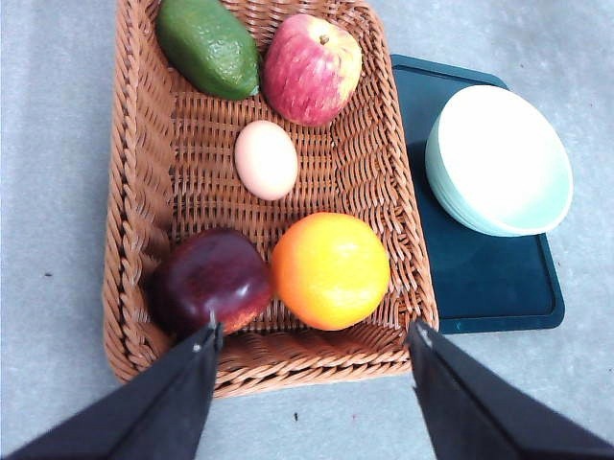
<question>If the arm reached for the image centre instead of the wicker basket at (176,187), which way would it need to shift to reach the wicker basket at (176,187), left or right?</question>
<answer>left</answer>
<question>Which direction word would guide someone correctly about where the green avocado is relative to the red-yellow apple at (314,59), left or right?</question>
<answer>left</answer>
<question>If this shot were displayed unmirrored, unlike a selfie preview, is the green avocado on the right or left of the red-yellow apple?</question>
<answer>left</answer>
